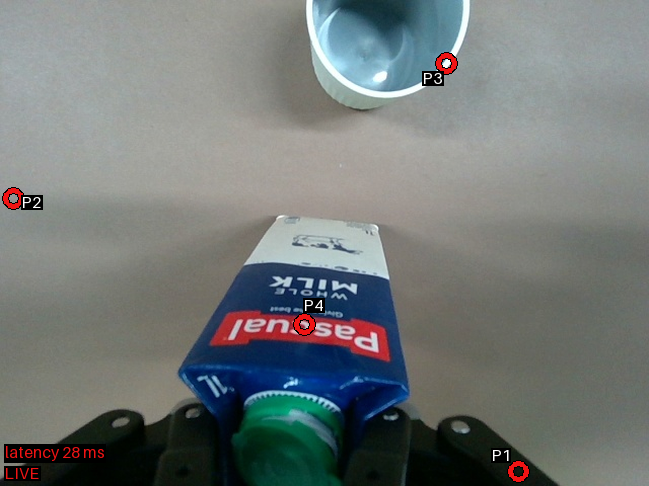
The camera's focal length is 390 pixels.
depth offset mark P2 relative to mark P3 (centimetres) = 9.8
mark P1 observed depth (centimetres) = 9.1
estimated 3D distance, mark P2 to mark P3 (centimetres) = 32.7
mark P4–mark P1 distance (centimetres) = 6.9
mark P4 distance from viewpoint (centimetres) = 12.7
